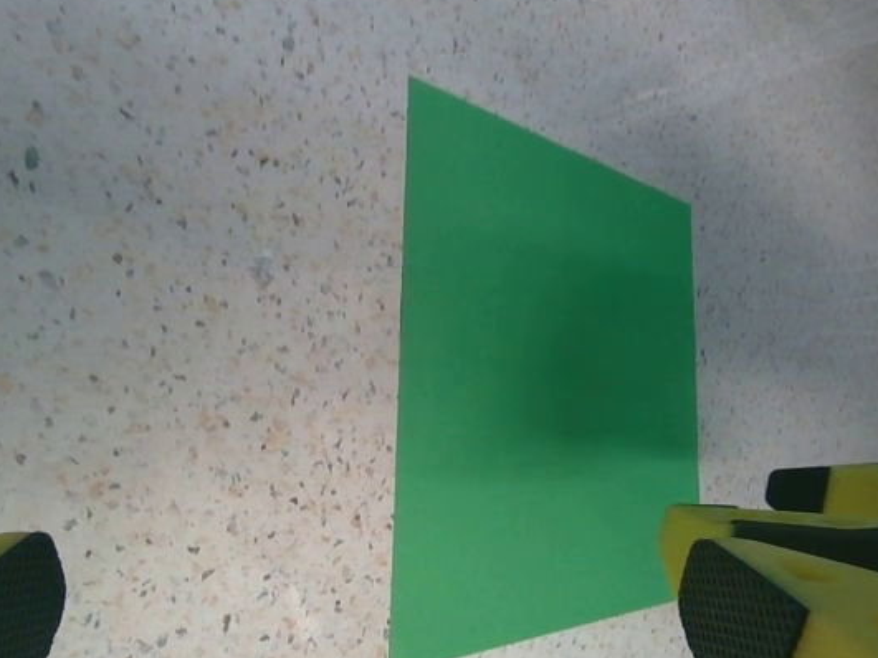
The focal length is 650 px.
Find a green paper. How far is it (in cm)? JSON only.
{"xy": [549, 424], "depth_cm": 25.3}
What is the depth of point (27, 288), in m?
0.15
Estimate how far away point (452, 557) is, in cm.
21.6
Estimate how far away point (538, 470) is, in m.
0.25
